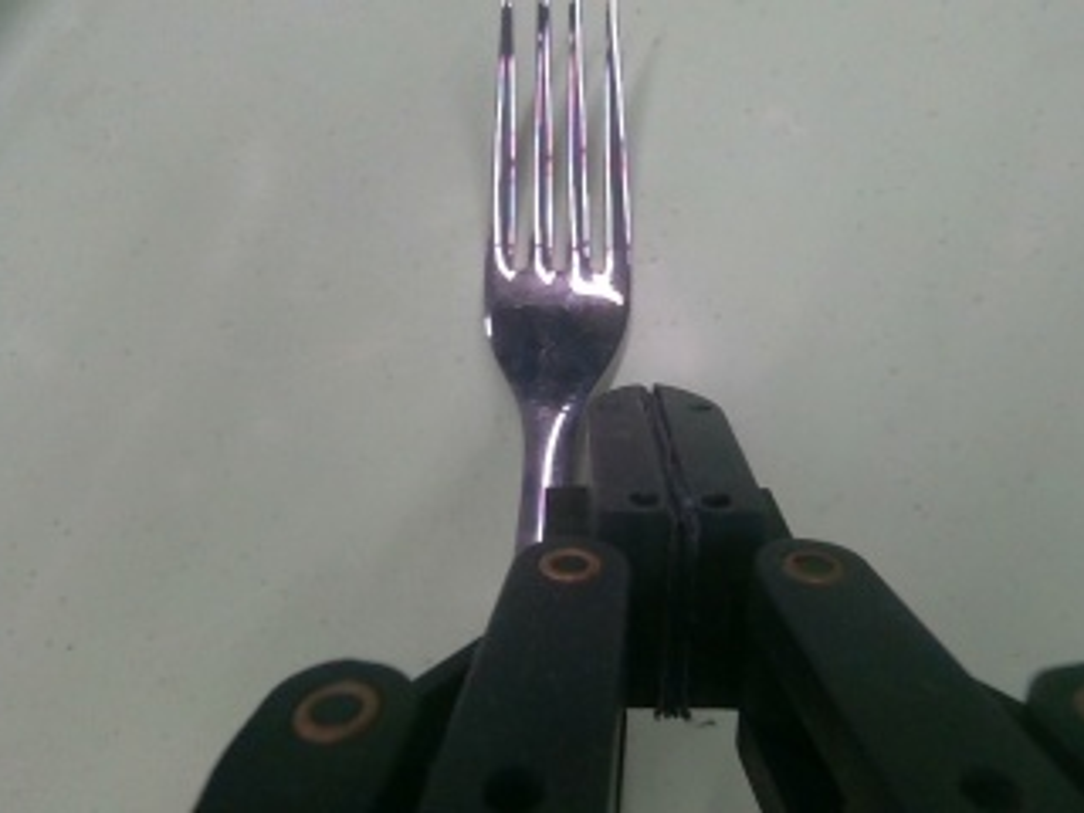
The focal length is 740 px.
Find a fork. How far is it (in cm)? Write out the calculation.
Pixel: (553, 299)
Edge pixels: (486, 276), (628, 276)
Size in the image = 628 − 486 = 142 px
True size ≈ 2.4 cm
Distance from the camera = focal length × true size / size in the image = 740 × 2.4 / 142 = 12.5 cm
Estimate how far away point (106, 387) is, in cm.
12.2
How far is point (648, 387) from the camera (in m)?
0.117
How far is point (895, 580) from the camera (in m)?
0.113
